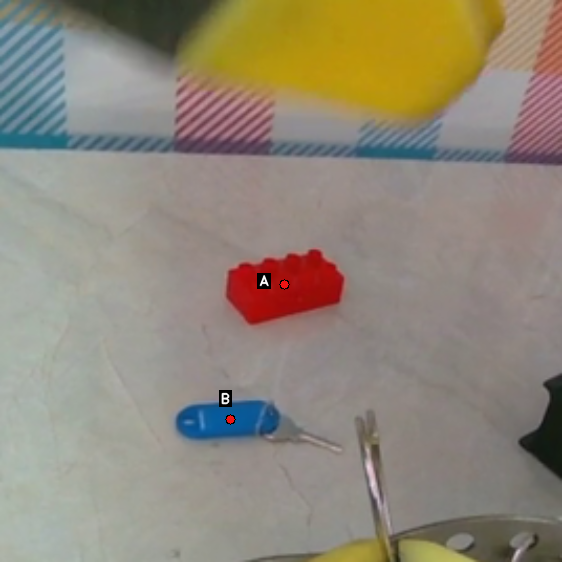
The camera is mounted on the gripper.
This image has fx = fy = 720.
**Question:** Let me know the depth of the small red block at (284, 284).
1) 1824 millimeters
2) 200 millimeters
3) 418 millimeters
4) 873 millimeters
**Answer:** 3) 418 millimeters

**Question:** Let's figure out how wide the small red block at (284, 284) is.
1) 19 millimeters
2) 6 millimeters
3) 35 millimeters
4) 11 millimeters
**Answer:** 3) 35 millimeters

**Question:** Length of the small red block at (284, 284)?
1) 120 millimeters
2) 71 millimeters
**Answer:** 2) 71 millimeters

